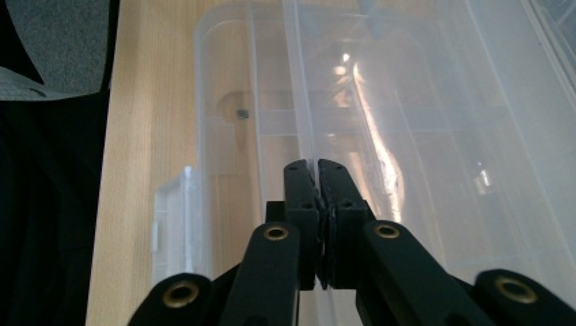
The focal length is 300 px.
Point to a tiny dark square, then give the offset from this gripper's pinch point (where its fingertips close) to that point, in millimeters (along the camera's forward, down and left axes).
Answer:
(241, 114), offset (193, -56, 57)

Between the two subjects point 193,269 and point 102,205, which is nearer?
point 193,269

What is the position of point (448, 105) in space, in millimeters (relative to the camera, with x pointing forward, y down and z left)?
(257, -50, -141)

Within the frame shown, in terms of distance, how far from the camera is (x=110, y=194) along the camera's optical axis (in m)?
0.255

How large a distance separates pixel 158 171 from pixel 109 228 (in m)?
0.061

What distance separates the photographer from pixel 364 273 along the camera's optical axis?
0.076 m

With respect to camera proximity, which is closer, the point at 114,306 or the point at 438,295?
the point at 438,295

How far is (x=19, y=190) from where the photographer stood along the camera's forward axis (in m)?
0.244

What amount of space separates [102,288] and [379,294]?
0.240 metres

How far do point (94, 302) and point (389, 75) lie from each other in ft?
0.982

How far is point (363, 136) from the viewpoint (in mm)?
241

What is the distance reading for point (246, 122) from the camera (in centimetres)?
30.2

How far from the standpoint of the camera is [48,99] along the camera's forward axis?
345 mm

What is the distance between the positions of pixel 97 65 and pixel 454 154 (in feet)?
3.756

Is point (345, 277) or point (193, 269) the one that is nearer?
point (345, 277)

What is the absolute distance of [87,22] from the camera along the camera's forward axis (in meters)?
1.062

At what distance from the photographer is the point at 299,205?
82mm

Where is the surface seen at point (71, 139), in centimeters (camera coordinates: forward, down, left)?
(32.5, -2.6, 24.0)
